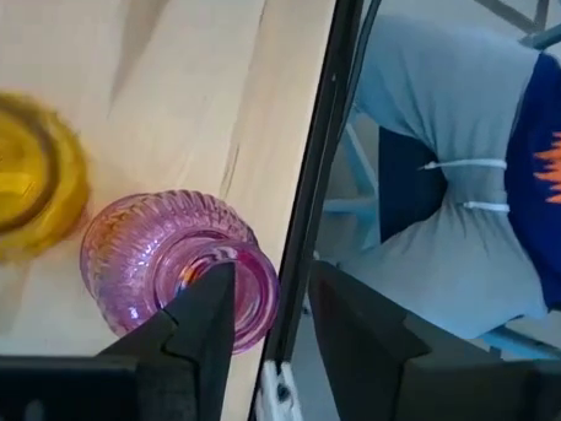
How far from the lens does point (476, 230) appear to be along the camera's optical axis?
0.438 m

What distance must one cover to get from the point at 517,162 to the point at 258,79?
330 millimetres

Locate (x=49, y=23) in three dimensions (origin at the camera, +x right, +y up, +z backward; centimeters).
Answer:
(-11.0, 8.9, -17.8)

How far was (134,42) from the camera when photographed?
19.6 centimetres

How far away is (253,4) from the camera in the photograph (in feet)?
0.739

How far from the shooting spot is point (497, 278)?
16.86 inches

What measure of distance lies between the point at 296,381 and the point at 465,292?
10.38 inches

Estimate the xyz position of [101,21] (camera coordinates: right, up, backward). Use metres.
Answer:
(-0.089, 0.094, -0.188)

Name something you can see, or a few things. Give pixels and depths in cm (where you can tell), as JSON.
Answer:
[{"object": "black frame rail", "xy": [318, 206], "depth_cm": 24.6}, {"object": "pink vase", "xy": [177, 270]}]

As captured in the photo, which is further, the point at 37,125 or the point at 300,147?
the point at 300,147

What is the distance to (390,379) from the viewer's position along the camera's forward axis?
6.5cm

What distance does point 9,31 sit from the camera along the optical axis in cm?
17.0

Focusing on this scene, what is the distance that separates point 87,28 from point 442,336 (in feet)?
0.662

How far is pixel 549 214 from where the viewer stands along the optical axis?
16.28 inches

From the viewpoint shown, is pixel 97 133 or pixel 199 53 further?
pixel 199 53

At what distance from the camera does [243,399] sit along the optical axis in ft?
0.749

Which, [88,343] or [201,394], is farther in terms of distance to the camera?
[88,343]

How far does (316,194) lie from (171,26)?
12.5 centimetres
